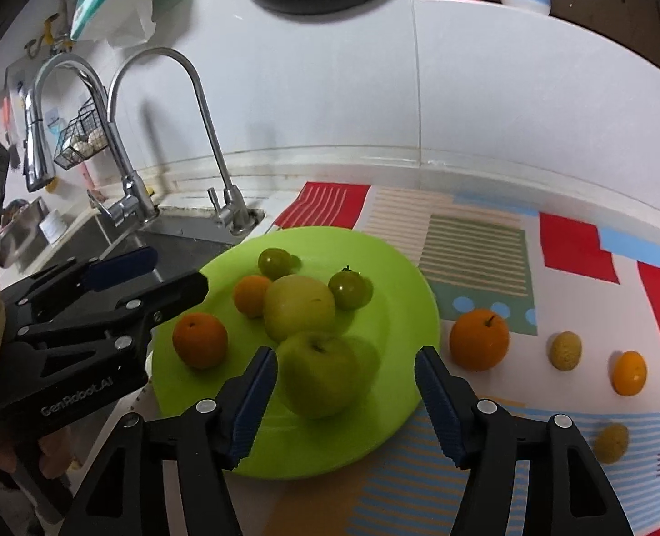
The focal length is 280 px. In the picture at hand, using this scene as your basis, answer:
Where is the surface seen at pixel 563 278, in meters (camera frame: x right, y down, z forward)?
(0.220, 0.008, 0.197)

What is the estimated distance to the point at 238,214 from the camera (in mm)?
348

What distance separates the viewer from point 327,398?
0.13 meters

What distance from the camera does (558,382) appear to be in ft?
0.44

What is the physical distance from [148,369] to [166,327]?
44 millimetres

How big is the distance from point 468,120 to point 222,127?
0.35 metres

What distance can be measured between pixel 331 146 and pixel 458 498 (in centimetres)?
38.0

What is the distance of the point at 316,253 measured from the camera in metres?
0.26

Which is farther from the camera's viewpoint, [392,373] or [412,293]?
[412,293]

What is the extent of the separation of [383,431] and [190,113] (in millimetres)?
507

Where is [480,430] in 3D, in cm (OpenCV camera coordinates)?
(4.2, 4.7, 6.2)

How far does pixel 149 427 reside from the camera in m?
0.06

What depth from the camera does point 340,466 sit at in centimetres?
11.7

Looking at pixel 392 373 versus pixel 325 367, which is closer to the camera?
pixel 325 367

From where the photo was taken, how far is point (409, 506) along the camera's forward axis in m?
0.10

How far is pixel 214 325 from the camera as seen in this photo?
18.0 centimetres

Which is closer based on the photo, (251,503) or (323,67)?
(251,503)

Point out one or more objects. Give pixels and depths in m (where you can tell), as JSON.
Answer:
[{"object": "kitchen tabletop", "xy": [645, 485]}, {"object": "lime green plate", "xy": [401, 281], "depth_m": 0.207}, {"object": "patterned mat", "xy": [478, 254], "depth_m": 0.237}, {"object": "small tan fruit", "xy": [566, 350], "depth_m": 0.132}, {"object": "pale yellow-green fruit", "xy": [299, 308], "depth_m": 0.167}, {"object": "green apple", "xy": [319, 379], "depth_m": 0.128}]
